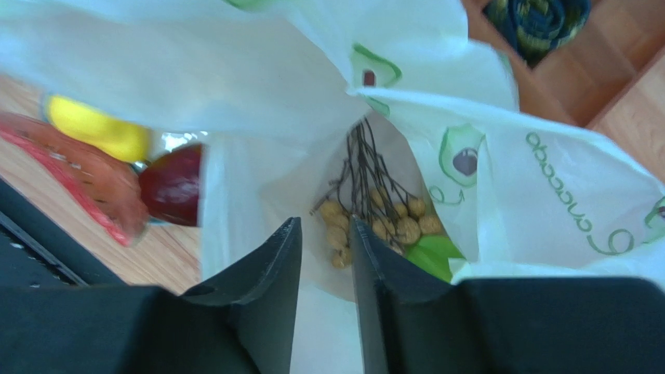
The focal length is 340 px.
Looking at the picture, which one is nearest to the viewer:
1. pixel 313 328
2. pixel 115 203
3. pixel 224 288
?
pixel 224 288

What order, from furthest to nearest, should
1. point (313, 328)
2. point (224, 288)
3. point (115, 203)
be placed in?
point (313, 328) > point (115, 203) > point (224, 288)

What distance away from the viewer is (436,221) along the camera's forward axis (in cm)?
33.3

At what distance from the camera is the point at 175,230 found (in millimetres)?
350

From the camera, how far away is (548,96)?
1.112 feet

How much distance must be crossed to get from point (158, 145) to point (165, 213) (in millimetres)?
77

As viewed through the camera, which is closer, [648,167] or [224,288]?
[224,288]

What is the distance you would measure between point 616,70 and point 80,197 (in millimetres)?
538

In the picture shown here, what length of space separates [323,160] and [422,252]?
0.444 feet

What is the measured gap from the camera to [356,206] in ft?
1.157

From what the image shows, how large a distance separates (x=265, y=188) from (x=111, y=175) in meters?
0.138

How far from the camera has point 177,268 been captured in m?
0.353

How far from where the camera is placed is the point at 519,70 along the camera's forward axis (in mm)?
336

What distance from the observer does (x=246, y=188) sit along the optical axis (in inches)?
12.89

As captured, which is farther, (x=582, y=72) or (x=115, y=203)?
(x=582, y=72)

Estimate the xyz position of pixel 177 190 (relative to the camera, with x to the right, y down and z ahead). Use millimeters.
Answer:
(-126, 4, 279)

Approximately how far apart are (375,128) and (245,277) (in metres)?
0.289

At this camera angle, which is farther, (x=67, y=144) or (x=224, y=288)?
(x=67, y=144)

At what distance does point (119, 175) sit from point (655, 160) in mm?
606

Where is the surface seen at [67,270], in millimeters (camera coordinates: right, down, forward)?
(-274, 89, 348)

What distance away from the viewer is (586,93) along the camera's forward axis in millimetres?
383

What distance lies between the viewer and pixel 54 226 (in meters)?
0.342

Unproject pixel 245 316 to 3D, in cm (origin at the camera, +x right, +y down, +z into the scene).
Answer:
(-1.5, 2.4, 6.2)
